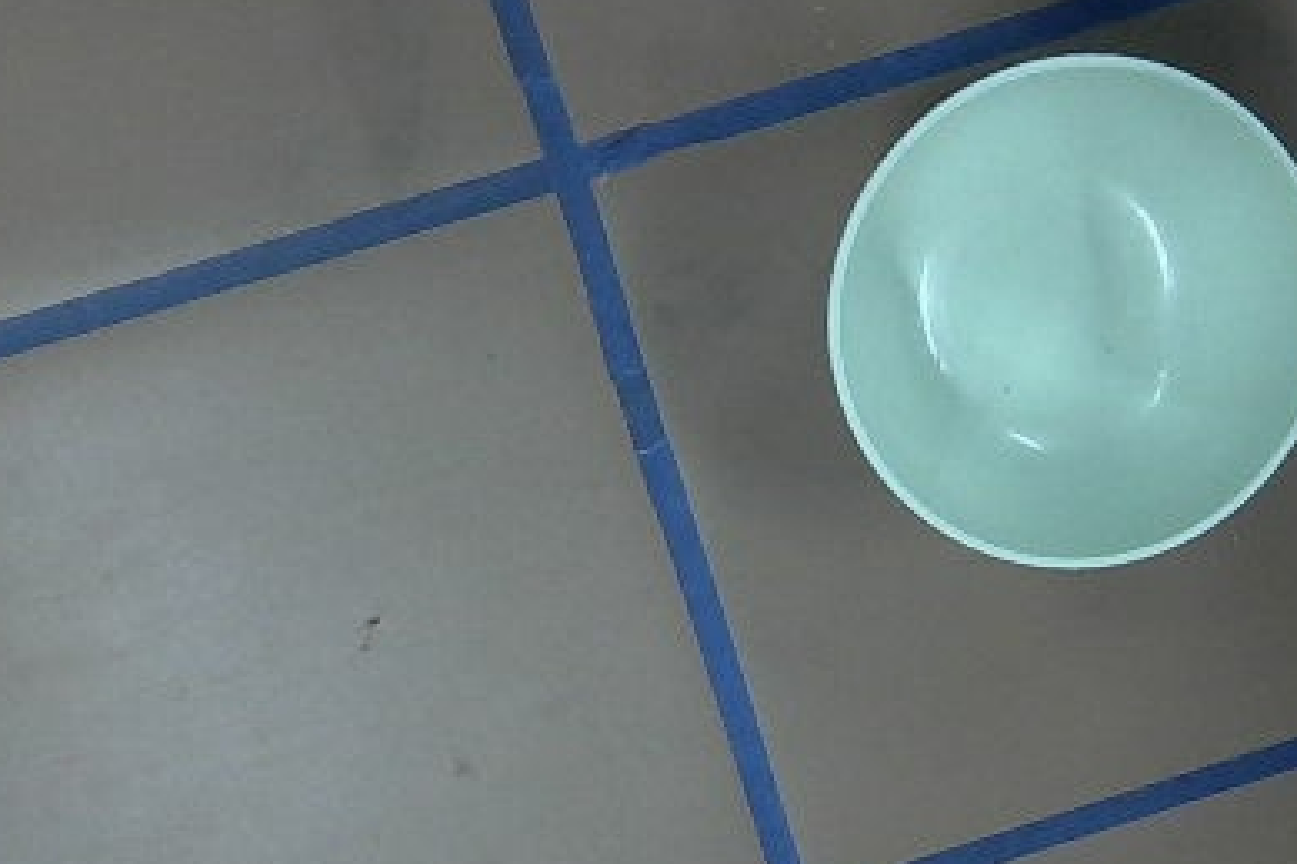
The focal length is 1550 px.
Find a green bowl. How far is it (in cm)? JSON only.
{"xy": [1085, 265], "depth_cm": 45.1}
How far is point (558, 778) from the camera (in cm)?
46.9
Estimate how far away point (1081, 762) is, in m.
0.485
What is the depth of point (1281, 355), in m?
0.424
